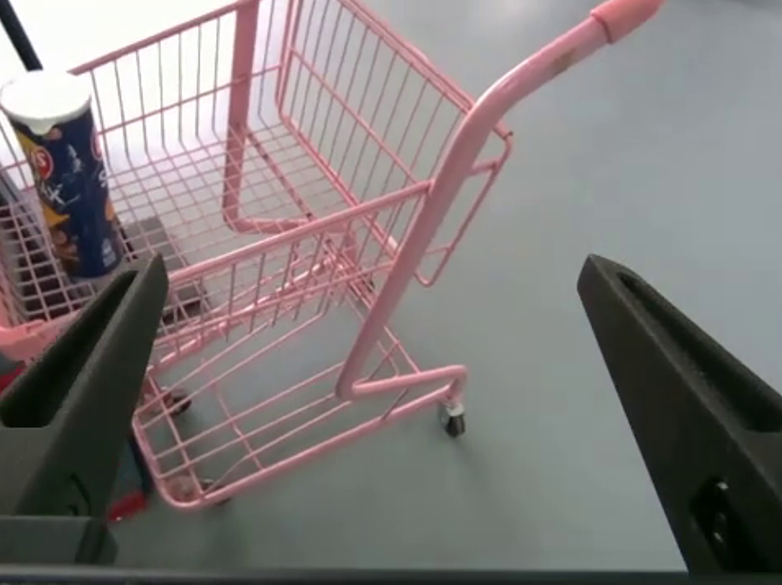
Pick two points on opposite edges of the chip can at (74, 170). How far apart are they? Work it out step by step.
Real span: about 6.2 cm
Opposite edges: (34, 186), (102, 160)
Span in pixels = sqrt((102 - 34)^2 + (186 - 160)^2) = 73 px
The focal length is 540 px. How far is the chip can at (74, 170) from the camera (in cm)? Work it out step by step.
Depth = focal length * real span / span in pixels = 540 * 6.2 / 73 = 45.9 cm
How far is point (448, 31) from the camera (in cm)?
206.2
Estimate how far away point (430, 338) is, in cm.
126.5
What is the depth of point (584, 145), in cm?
164.7
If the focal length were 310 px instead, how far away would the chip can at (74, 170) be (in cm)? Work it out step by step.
Depth = focal length * real span / span in pixels = 310 * 6.2 / 73 = 26.3 cm
